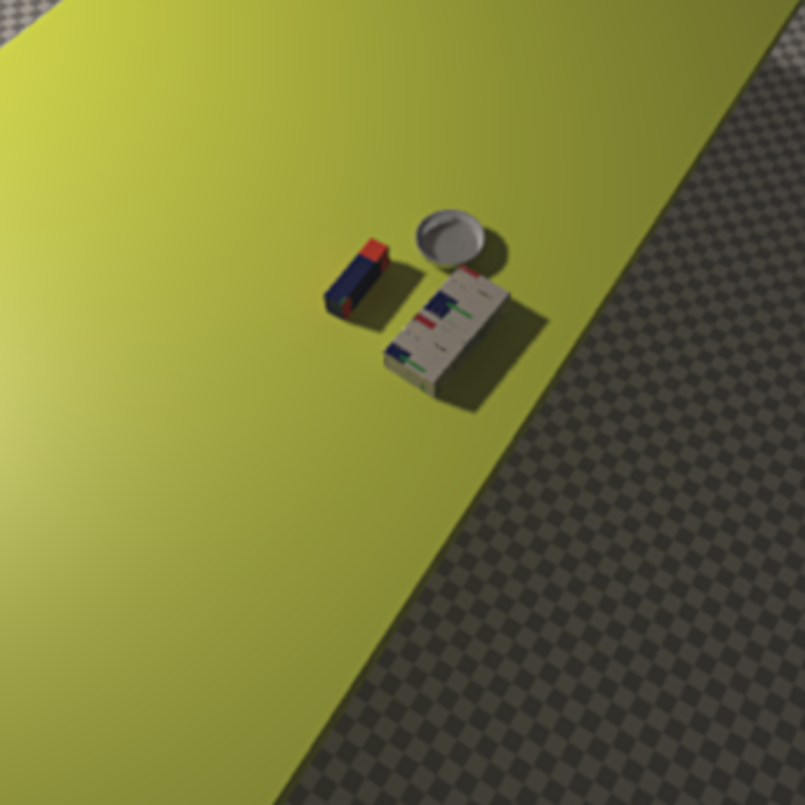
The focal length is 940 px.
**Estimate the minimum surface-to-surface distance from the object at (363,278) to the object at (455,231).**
Roughly 2.9 cm.

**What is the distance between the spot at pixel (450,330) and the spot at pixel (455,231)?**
Roughly 13.8 cm.

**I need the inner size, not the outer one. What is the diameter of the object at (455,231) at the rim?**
Roughly 6.6 cm.

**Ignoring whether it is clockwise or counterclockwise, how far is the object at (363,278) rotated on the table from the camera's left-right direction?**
Roughly 57 deg.

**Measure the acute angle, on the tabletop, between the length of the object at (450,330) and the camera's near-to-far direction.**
Roughly 42 deg.

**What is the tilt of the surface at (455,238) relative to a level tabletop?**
Roughly 1 deg.

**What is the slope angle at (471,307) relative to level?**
Roughly 0 deg.

